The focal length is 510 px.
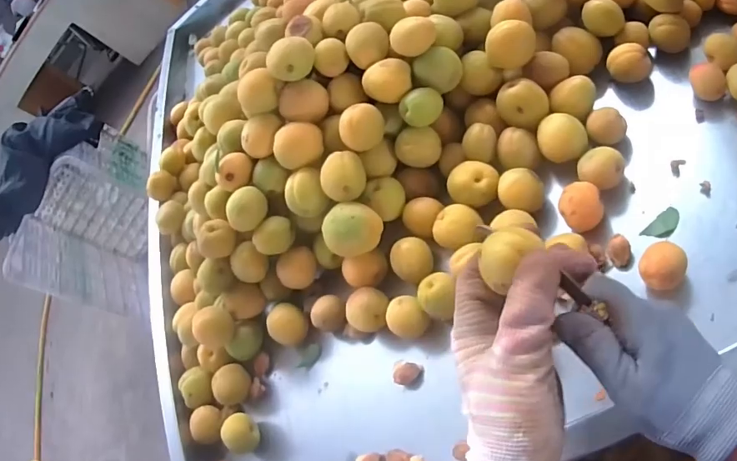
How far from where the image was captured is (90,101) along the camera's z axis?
98.78 inches

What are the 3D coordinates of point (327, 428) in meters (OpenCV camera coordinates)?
(-0.047, 0.193, 0.484)

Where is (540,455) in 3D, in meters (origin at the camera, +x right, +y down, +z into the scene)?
(0.086, 0.116, 0.234)

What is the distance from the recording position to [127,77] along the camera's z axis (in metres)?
2.16

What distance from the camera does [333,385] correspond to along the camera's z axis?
1.644 ft

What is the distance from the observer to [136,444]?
125.5cm

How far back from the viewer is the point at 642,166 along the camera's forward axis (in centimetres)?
42.0

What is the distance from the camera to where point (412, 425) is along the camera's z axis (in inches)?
17.48

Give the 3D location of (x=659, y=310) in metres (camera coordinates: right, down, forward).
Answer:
(0.148, 0.038, 0.228)

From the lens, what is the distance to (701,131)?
15.59 inches

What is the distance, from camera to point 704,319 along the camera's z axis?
0.33m

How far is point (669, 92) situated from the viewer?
43.4cm
